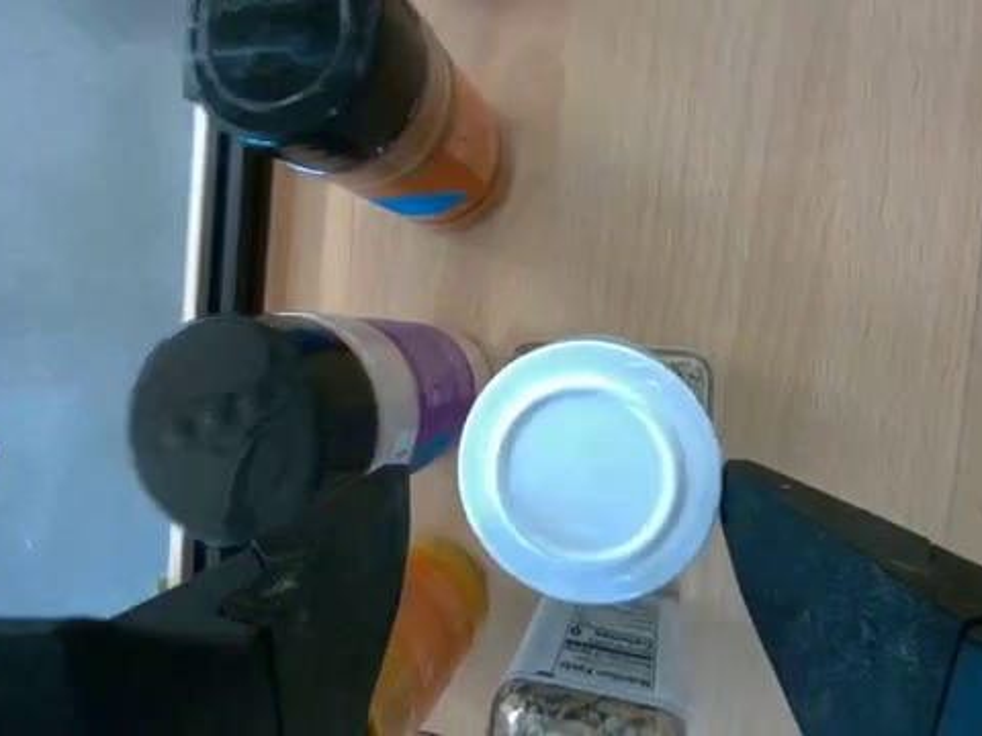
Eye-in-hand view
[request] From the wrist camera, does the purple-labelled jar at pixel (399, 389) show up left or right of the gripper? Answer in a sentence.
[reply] The purple-labelled jar at pixel (399, 389) is positioned to the gripper's left.
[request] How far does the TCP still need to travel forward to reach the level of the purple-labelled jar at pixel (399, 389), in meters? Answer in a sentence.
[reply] The forward distance from the fingertips along the approach axis to the purple-labelled jar at pixel (399, 389) is 0.043 m.
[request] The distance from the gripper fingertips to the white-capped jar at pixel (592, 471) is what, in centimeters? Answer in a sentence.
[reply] From the fingertips, the distance to the white-capped jar at pixel (592, 471) comes to 0.5 cm.
